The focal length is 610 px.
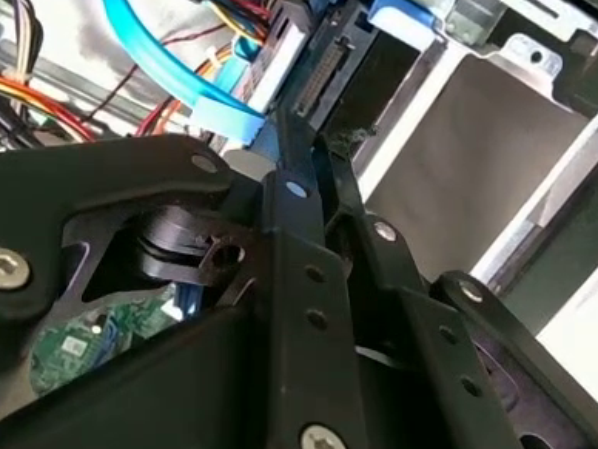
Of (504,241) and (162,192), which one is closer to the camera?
(162,192)

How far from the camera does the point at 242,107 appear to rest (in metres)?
0.156

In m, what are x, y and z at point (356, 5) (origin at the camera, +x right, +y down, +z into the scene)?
(0.015, -0.057, 0.158)

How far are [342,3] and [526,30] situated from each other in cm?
4.8

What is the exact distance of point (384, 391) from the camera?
89mm

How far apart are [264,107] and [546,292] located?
0.096m

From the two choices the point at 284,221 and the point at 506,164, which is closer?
the point at 284,221

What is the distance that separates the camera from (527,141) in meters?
0.207

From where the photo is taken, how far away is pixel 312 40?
16.8 cm

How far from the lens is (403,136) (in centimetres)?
17.5

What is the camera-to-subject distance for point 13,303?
6.6cm

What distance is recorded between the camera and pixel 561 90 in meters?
0.163

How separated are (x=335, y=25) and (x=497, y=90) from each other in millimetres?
116

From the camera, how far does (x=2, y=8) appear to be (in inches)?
11.13

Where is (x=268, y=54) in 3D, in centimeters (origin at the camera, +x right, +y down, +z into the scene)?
(-0.9, -5.1, 18.0)

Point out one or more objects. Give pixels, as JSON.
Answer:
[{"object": "light blue data cable", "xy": [165, 60]}]

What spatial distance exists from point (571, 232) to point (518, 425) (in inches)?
3.22

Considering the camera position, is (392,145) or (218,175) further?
(392,145)
